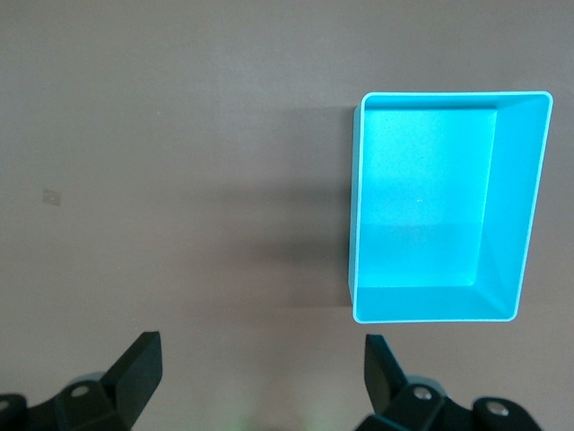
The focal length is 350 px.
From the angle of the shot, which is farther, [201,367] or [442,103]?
[201,367]

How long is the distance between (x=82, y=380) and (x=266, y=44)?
497 mm

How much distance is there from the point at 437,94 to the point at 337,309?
37.6 cm

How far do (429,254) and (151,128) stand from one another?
49.4cm

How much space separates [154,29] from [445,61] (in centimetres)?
42.9

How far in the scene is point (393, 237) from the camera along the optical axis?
1.890 ft

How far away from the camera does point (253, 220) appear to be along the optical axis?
22.47 inches

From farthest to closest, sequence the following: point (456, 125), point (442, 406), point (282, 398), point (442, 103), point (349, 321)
point (282, 398) > point (349, 321) > point (456, 125) > point (442, 103) > point (442, 406)

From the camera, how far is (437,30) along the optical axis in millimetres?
500

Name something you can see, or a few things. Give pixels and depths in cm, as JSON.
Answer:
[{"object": "box", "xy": [512, 215], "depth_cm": 50.0}]

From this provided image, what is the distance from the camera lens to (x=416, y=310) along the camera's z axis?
1.718 feet

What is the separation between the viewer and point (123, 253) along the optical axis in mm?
585

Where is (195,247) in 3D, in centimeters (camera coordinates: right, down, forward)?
(-15.8, 5.1, 58.2)

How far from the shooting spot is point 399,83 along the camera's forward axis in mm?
518

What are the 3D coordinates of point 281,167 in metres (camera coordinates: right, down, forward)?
(-0.013, -0.078, 0.550)

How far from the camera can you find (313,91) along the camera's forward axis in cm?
52.2

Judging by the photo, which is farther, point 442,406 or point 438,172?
point 438,172

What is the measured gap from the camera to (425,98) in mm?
447
